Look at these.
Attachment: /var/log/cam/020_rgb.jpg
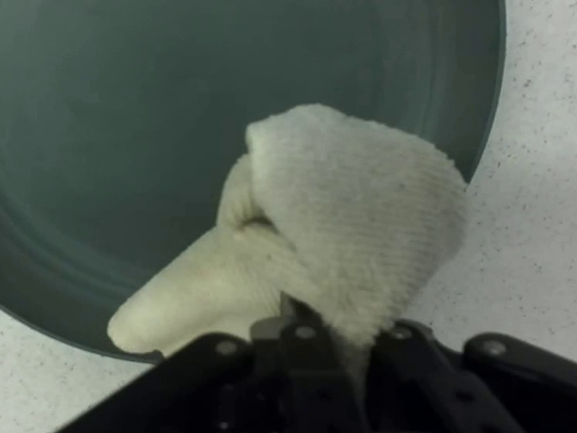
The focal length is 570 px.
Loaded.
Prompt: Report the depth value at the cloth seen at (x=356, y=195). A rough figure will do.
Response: 14 cm.

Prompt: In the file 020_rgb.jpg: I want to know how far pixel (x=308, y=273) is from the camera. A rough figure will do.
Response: 14 cm.

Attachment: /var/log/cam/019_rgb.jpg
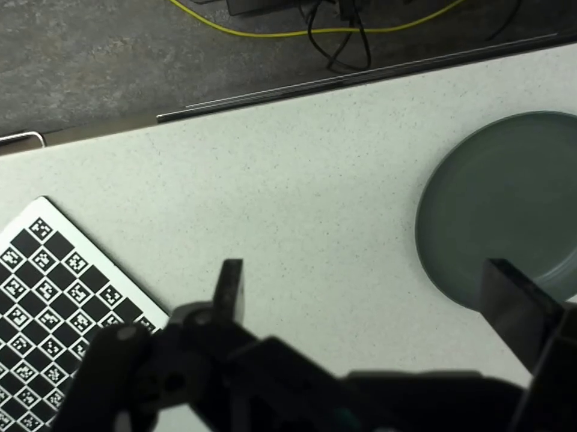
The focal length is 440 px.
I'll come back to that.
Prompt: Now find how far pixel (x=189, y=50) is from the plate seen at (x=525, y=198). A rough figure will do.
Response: 113 cm.

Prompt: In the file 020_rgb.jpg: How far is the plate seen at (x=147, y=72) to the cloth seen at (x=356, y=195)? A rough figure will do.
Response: 14 cm.

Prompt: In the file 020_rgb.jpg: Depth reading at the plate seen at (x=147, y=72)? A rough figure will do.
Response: 25 cm.

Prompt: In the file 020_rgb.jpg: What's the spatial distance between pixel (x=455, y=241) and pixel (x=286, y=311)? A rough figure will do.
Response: 5 cm.

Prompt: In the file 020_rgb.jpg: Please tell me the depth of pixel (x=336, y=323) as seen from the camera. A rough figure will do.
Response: 14 cm.

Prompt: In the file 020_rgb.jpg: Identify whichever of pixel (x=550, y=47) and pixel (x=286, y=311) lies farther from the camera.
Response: Pixel (x=550, y=47).

